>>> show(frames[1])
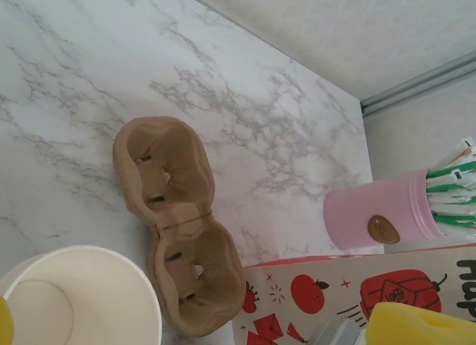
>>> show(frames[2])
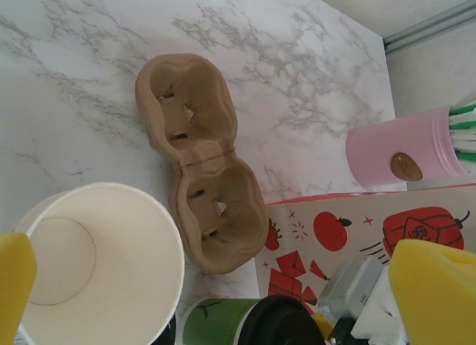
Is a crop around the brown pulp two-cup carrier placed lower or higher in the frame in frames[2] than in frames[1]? higher
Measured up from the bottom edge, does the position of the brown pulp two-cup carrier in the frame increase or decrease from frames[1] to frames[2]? increase
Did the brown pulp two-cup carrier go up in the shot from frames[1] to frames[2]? yes
